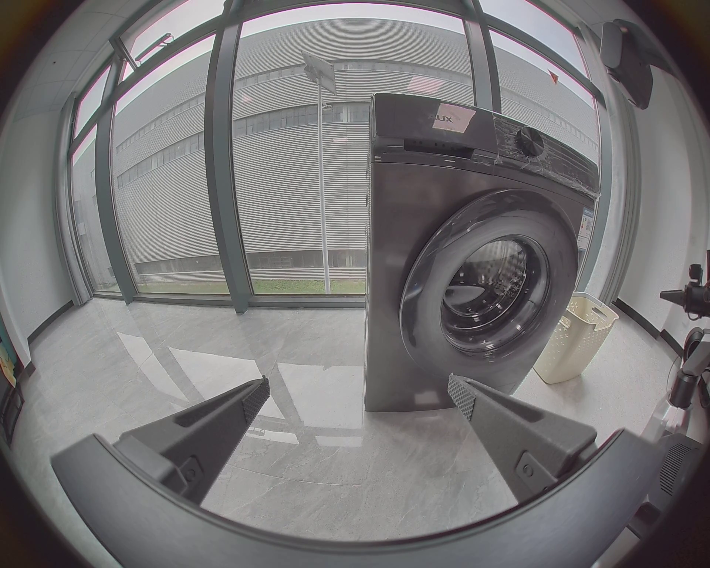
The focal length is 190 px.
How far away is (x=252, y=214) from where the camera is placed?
3.370 ft

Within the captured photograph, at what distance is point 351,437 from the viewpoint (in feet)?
1.655

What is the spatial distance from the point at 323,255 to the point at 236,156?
795 millimetres

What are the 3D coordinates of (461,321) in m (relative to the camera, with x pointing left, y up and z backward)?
(-0.296, -0.107, -0.481)

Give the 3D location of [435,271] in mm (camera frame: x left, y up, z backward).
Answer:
(-141, 20, -317)

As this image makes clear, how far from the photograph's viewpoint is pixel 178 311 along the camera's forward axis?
3.687 ft

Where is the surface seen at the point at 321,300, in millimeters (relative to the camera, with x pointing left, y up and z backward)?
(206, -111, -1207)

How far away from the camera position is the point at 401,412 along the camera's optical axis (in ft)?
1.893

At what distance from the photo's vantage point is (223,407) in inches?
2.36

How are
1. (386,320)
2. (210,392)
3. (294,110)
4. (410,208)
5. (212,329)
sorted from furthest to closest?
(212,329), (294,110), (210,392), (386,320), (410,208)

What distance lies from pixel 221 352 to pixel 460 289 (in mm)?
1060

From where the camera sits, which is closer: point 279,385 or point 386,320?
point 386,320

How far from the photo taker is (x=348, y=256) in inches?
44.89

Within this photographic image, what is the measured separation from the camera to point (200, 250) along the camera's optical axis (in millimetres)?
1107

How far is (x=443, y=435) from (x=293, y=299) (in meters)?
1.076

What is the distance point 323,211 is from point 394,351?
85.7cm

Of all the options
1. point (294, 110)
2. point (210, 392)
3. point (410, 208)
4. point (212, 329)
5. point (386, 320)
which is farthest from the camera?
point (212, 329)

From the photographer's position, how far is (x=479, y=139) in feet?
0.762

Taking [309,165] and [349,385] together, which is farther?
[309,165]

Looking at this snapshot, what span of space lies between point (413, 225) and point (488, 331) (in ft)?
1.309

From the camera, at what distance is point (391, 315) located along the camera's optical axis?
15.49 inches

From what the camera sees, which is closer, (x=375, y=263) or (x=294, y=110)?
(x=375, y=263)

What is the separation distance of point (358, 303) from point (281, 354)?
561 mm
